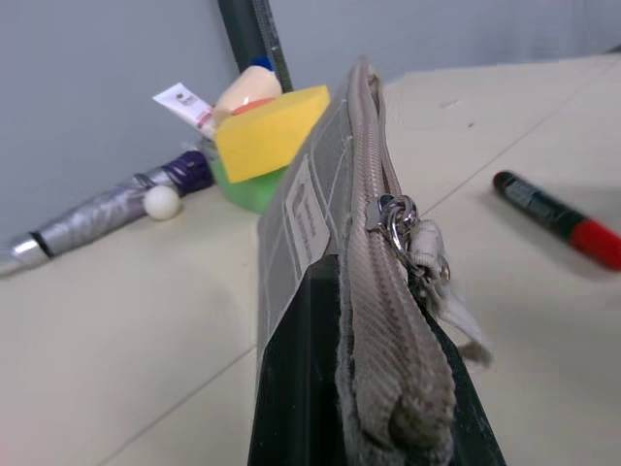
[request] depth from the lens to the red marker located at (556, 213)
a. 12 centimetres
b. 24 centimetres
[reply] b
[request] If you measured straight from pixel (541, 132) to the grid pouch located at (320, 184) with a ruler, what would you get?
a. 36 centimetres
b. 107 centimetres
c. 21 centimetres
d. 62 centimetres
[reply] a
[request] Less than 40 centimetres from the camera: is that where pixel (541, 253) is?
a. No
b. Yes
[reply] b
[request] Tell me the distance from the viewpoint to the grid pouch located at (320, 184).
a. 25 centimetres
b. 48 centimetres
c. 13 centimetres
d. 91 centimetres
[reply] c
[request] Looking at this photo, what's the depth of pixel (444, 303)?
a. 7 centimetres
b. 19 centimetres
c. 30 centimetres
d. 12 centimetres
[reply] a
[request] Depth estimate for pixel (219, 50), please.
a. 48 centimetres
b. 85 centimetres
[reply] b
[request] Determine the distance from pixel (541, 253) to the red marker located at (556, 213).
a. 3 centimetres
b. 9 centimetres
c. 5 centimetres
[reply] a
